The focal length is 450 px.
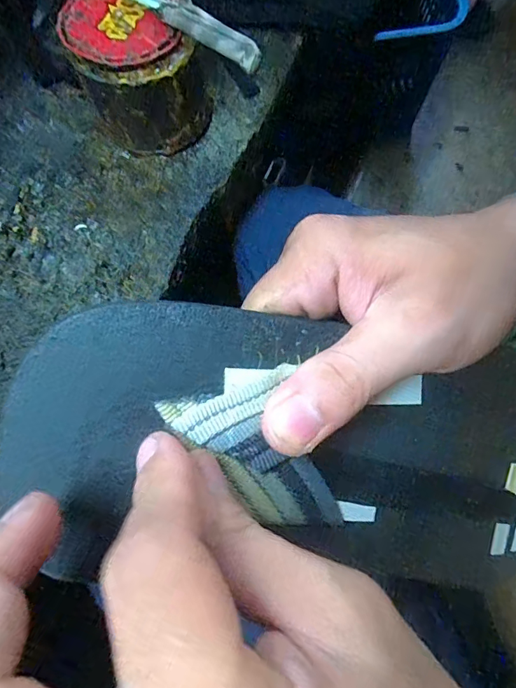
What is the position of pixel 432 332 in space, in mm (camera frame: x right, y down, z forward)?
(54, -4, 140)

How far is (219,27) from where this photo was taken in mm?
327

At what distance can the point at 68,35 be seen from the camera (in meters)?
0.337

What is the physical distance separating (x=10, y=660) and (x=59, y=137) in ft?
1.545

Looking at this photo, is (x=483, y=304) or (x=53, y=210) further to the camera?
(x=53, y=210)

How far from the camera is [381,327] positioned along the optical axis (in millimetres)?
147

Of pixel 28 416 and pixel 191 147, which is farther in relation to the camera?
pixel 191 147

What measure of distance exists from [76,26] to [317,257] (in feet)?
1.103

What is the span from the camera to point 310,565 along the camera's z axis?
11.5cm

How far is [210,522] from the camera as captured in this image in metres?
0.120

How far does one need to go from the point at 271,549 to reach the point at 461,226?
0.132 metres

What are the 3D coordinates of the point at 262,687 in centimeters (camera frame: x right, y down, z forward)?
(0.1, 5.8, 7.8)

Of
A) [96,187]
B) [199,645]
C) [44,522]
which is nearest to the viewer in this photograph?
[199,645]

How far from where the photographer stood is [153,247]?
16.12 inches

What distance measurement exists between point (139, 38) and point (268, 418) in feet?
1.121

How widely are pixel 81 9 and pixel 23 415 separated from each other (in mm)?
335

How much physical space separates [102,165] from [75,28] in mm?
113

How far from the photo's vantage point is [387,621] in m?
0.108

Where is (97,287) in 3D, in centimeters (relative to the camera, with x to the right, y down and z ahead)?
(-14.3, -5.1, 39.7)

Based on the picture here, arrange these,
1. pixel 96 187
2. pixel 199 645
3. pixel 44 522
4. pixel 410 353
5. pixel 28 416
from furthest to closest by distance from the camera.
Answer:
pixel 96 187 → pixel 28 416 → pixel 410 353 → pixel 44 522 → pixel 199 645

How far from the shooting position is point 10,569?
9.5 centimetres

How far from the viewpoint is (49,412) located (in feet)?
1.227

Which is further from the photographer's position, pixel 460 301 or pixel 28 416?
pixel 28 416
